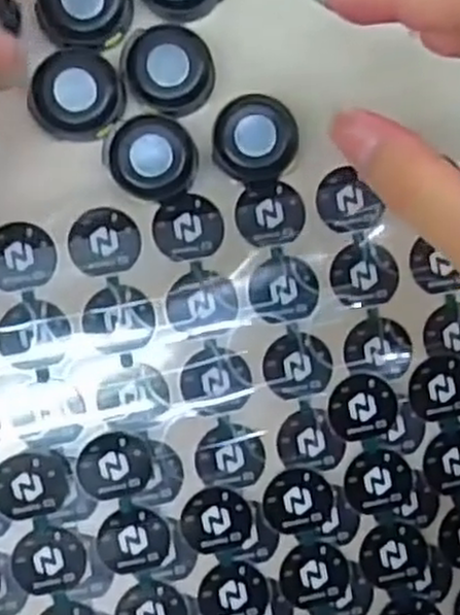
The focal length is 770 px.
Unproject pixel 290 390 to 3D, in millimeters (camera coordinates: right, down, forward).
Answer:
(22, 30, 274)

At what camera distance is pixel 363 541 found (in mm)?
273

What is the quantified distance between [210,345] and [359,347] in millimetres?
53

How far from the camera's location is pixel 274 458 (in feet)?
0.900

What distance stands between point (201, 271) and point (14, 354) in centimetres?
7.0

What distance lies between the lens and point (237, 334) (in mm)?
275

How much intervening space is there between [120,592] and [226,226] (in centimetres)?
13.3

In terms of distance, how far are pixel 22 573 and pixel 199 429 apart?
0.077 m

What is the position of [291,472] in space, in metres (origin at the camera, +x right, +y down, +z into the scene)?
(0.022, 0.058, 0.273)

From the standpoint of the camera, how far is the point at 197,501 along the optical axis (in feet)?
0.901

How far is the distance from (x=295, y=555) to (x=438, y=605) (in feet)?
0.181

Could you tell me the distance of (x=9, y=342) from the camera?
278 mm

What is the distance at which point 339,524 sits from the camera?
27.4cm

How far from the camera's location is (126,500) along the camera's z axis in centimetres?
27.6

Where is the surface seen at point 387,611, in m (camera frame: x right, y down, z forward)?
(0.057, 0.109, 0.274)

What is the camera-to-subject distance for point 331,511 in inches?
10.76

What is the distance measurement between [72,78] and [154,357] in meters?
0.097

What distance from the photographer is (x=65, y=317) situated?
10.90 inches
